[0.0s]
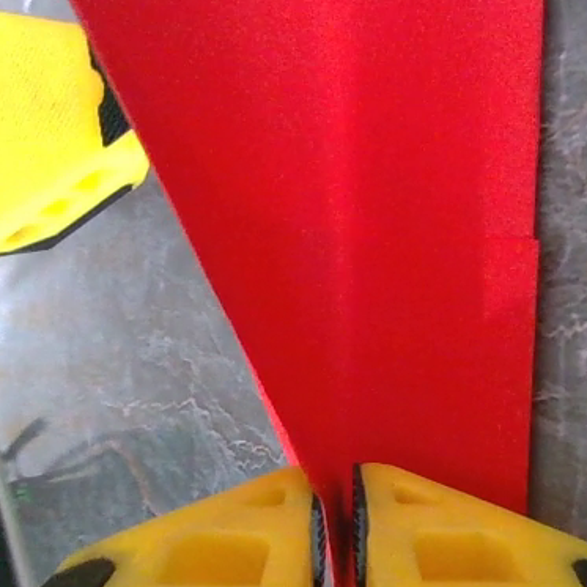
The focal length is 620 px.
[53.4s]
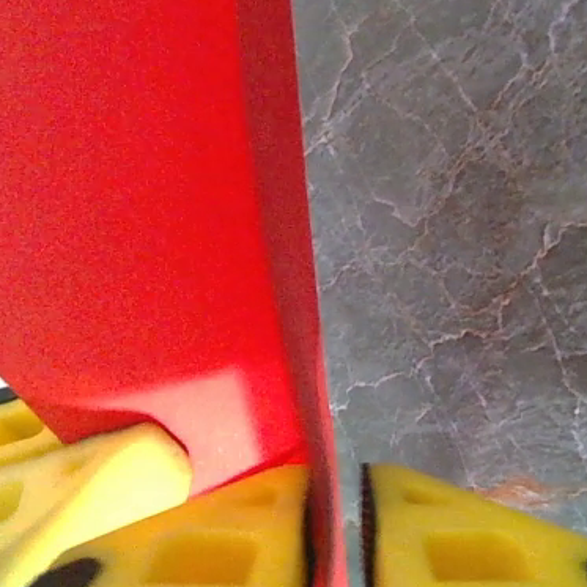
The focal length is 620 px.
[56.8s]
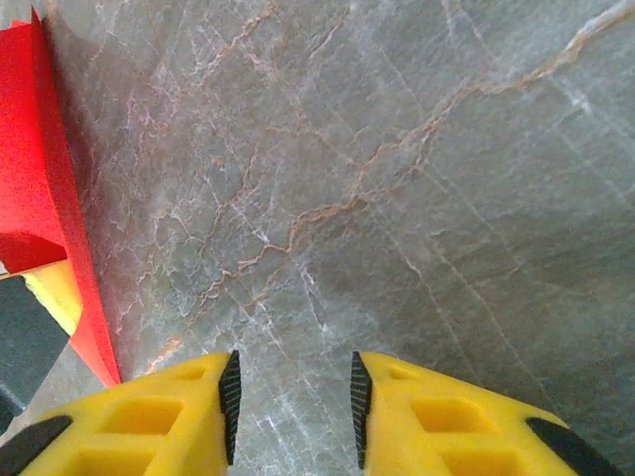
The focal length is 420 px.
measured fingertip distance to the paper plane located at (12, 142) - 20 cm
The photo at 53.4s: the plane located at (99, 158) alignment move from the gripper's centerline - Left 4 cm; up 5 cm
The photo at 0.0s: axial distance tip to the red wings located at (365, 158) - 3 cm
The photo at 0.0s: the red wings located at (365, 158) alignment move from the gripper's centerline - Right 0 cm; up 4 cm
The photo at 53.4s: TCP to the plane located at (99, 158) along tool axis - 2 cm
